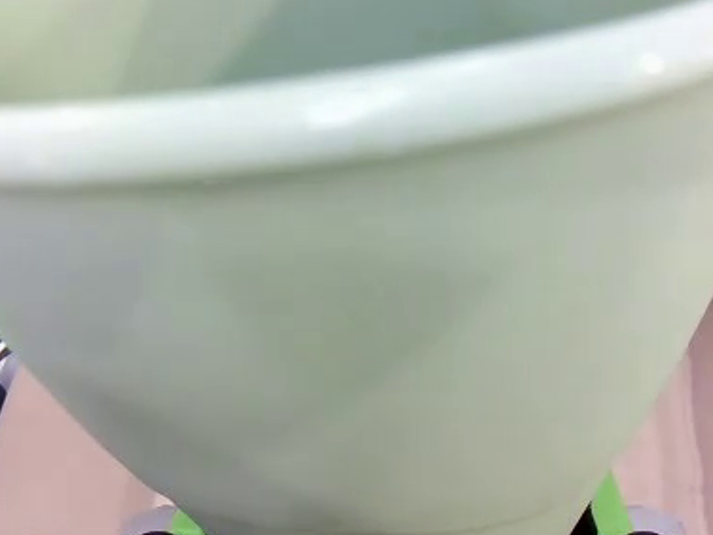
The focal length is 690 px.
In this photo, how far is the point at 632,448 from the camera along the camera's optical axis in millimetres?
401

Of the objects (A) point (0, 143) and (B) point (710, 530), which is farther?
(B) point (710, 530)

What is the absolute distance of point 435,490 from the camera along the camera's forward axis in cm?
6.8

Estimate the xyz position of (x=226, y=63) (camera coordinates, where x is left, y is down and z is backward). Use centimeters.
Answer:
(2.4, -3.7, -12.1)

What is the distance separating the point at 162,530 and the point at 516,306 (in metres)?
0.083

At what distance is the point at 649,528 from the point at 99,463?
0.394m

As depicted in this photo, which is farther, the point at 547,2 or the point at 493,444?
the point at 547,2

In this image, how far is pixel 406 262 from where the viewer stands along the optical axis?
44mm

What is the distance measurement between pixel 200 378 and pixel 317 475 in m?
0.018

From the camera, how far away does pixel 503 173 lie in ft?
0.130

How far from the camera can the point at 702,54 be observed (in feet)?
0.122

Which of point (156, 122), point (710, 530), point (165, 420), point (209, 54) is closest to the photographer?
point (156, 122)

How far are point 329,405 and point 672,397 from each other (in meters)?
0.439

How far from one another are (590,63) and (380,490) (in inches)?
1.83

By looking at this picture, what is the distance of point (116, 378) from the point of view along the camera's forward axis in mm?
56

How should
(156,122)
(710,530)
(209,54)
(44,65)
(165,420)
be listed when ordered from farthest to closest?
(710,530)
(209,54)
(44,65)
(165,420)
(156,122)

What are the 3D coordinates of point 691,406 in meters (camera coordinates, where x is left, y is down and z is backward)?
(-0.228, 0.097, -0.427)

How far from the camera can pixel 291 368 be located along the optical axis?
0.169 feet

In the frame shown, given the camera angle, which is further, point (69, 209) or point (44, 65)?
point (44, 65)

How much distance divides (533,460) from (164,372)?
0.039 meters

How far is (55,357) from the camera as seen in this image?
0.056 meters

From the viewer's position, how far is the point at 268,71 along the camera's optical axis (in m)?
0.124

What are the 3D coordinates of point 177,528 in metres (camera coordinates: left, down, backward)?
(0.030, 0.044, -0.108)
